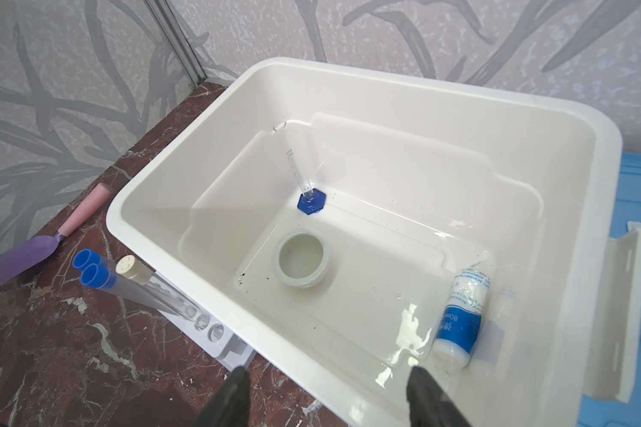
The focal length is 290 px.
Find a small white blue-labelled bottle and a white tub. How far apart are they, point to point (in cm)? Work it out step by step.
Small white blue-labelled bottle: at (459, 327), depth ≈ 26.7 cm
White tub: at (453, 171), depth ≈ 28.4 cm
Offset across the image ≈ 13.8 cm
Depth offset = 28.4 - 26.7 = 1.7 cm
Straight-line distance = √(offset across the image² + depth offset²) = √(13.8² + 1.7²) = 13.9 cm
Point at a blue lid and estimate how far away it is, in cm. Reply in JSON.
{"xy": [98, 278], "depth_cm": 21.9}
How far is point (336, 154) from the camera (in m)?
0.369
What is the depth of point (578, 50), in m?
0.320
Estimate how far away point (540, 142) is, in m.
0.219
